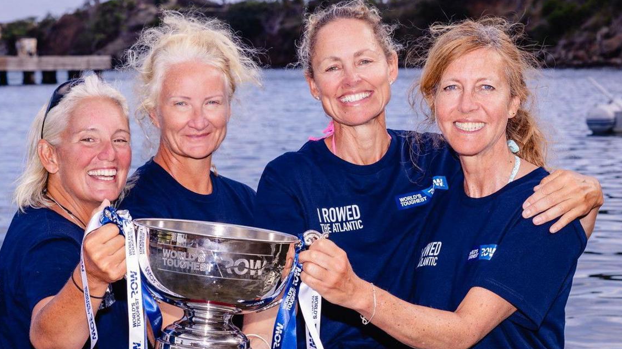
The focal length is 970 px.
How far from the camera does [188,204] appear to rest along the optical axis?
11.4 ft

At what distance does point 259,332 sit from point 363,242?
53cm

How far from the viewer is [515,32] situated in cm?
345

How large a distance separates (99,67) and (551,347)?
63.9m

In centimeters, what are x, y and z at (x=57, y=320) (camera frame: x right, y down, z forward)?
(-68, 39, 257)

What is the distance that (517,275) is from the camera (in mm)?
2555

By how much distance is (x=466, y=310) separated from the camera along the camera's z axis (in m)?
2.55

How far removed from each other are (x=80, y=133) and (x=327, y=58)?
0.90m

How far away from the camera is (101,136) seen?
10.4 ft

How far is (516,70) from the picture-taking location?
117 inches

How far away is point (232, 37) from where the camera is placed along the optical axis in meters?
3.99

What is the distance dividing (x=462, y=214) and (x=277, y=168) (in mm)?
720

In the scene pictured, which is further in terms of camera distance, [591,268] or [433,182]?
[591,268]

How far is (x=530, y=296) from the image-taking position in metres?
2.55

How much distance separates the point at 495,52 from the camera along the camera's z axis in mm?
2922

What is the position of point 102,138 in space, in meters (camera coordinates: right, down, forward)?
(-0.69, -0.12, 3.17)

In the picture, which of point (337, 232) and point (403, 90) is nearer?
point (337, 232)

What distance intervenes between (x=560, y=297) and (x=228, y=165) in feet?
51.6

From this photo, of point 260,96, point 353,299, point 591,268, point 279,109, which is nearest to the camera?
point 353,299

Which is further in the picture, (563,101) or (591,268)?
(563,101)

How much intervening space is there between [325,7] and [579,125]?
25.2 meters

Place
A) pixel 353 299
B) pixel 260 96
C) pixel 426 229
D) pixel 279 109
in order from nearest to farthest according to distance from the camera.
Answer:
pixel 353 299 < pixel 426 229 < pixel 279 109 < pixel 260 96

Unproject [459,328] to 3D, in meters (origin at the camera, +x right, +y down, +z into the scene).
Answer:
(0.39, 0.40, 2.52)
